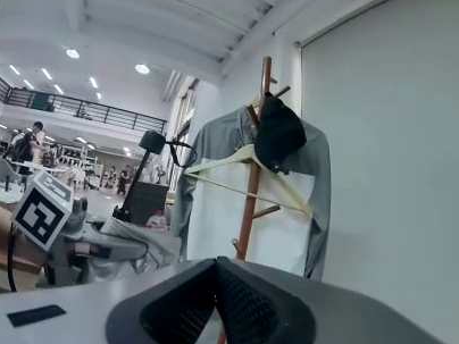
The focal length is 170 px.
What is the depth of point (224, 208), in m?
0.59
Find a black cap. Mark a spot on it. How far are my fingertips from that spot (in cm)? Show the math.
Where the fingertips would meet: pixel (206, 254), depth ≈ 10.7 cm
Black cap: pixel (283, 135), depth ≈ 43.3 cm
Forward = object depth - fingertip depth = 43.3 - 10.7 = 32.6 cm
Right of the fingertips ≈ 18.3 cm
Down from the fingertips ≈ -15.4 cm
Straight-line distance = √(forward² + right² + down²) = √(32.6² + 18.3² + (-15.4)²) = 40.4 cm
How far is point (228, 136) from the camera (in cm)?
59.7
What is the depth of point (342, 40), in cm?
88.8
